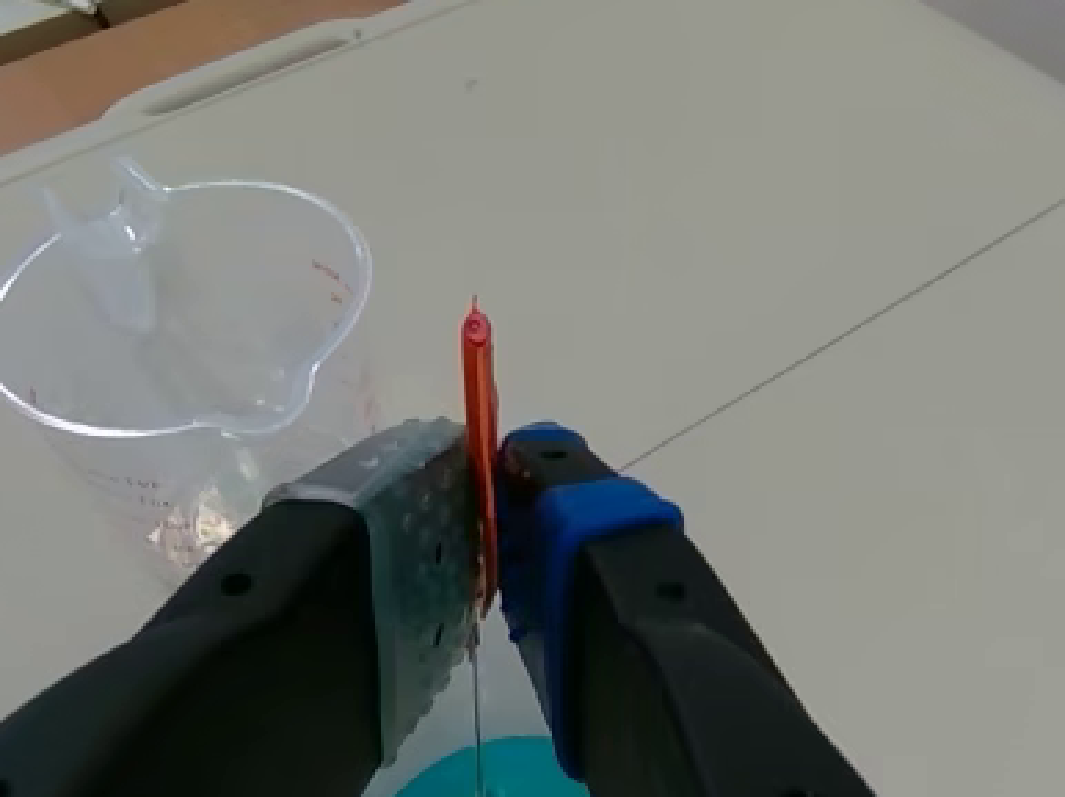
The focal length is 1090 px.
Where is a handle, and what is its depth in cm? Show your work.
Location: (318, 39)
Edges: (106, 120), (359, 24)
Span in pixels = sqrt((359 - 106)^2 + (120 - 24)^2) = 271 px
Physical span: about 12.2 cm
Distance from the camera = focal length * physical span / span in pixels = 1090 * 12.2 / 271 = 49.1 cm
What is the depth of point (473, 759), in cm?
25.0
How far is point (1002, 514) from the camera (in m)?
0.34
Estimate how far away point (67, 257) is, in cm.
28.7
